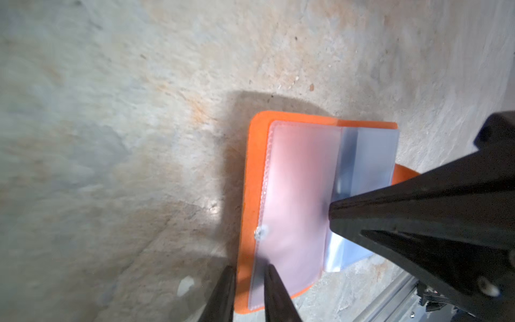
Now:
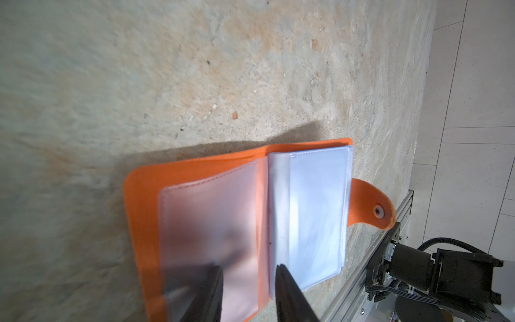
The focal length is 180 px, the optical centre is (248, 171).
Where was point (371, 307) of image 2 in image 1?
[422, 315]
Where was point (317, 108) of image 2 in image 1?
[383, 86]
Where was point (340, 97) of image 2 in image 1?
[408, 76]
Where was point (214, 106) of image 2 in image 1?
[297, 78]
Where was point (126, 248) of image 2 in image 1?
[229, 188]
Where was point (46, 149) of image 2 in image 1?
[193, 101]
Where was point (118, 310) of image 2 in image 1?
[219, 237]
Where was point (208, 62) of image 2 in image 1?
[295, 38]
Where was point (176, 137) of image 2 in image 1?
[268, 102]
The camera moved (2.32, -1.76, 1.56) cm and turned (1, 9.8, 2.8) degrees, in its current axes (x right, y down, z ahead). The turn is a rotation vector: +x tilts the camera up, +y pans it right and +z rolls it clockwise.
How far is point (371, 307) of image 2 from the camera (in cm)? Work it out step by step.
Match in image 1: (422, 315)
Lens distortion: small, but non-square pixels can throw off triangulation
Depth by eye ≈ 37.0 cm
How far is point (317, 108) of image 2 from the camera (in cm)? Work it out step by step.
Match in image 1: (383, 86)
Lens distortion: small, but non-square pixels can throw off triangulation
Depth by eye ≈ 14.5 cm
